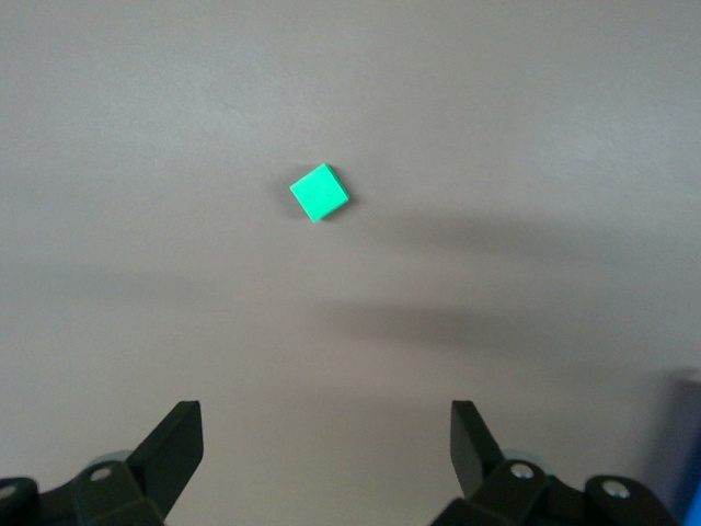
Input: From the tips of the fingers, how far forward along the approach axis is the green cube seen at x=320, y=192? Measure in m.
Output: 0.189 m.
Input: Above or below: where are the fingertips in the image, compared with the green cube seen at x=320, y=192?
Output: Below.
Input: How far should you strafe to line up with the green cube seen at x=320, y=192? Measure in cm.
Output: Left: 1.7 cm.
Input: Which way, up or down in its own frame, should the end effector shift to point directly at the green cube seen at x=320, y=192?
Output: Up.
